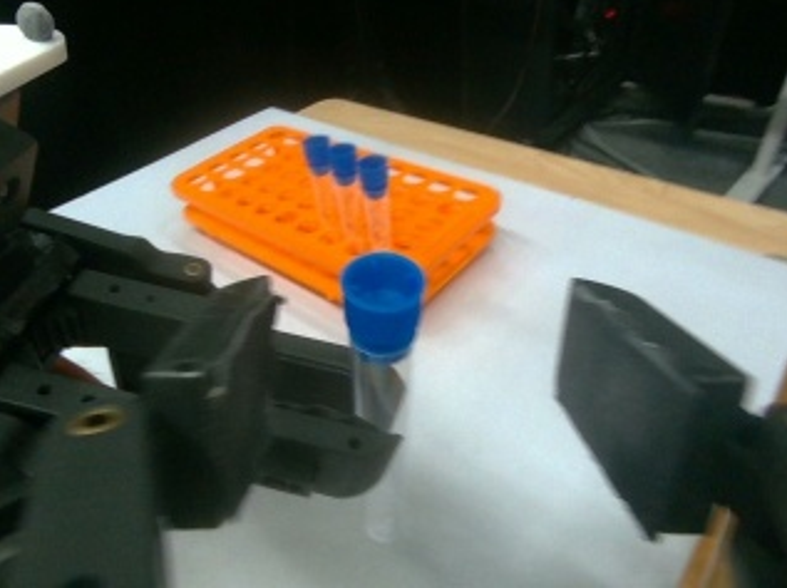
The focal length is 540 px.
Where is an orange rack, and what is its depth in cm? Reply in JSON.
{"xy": [247, 192], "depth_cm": 41.5}
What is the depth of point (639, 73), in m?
1.830
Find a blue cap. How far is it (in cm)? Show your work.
Position in the image: (381, 279)
Opposite edges: (382, 254), (382, 356)
Span in the image = 356 - 254 = 102 px
Physical span ~ 2.0 cm
Depth = focal length * physical span / span in the image = 540 * 2.0 / 102 = 10.6 cm
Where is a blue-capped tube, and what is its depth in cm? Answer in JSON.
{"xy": [373, 164], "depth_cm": 28.4}
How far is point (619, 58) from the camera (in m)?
1.886
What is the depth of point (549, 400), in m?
0.292
